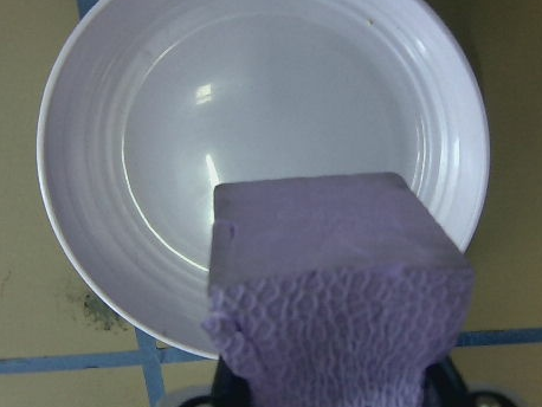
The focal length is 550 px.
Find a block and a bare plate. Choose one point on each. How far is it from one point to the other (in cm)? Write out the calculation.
Block: at (336, 325), depth ≈ 12.2 cm
Bare plate: at (258, 88), depth ≈ 25.2 cm
Gap in the image plane ≈ 7.3 cm
Depth gap = 25.2 − 12.2 = 13.0 cm
Total distance = √(gap in the image plane² + depth gap²) = √(7.3² + 13.0²) = 14.9 cm
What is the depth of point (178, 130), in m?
0.258
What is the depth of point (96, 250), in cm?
26.1
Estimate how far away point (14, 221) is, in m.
0.277
